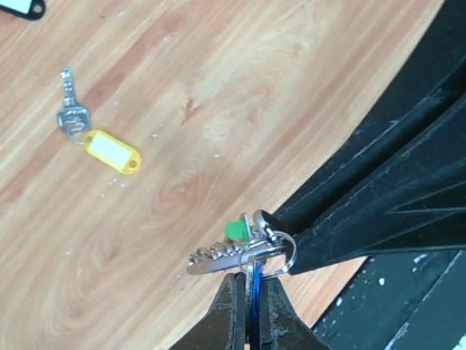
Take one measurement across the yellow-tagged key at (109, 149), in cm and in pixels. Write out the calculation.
True size ≈ 4.6 cm
Edges: (87, 137), (138, 167)
Apparent size = √((138 − 87)² + (167 − 137)²) = 59 px
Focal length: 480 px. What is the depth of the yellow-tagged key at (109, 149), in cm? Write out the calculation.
Depth = focal length × true size ÷ apparent size = 480 × 4.6 ÷ 59 = 37.4 cm
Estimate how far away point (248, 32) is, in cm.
41.6
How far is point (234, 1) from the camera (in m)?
0.413
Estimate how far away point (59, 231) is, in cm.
38.6
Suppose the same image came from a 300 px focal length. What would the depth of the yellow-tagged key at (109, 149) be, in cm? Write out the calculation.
Depth = focal length × true size ÷ apparent size = 300 × 4.6 ÷ 59 = 23.4 cm
